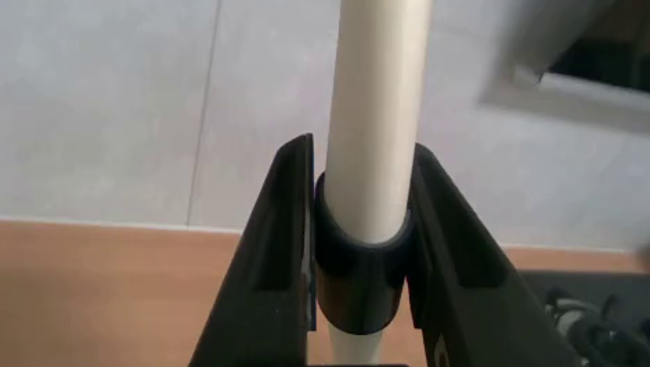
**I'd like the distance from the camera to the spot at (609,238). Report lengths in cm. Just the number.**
91.1

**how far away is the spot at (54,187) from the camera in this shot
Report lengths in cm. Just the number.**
66.3

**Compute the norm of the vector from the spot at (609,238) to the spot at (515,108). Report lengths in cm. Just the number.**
40.8

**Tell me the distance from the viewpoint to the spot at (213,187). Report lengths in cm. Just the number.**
73.0

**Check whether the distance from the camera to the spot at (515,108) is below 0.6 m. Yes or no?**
no

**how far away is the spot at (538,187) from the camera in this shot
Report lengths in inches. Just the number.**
32.4

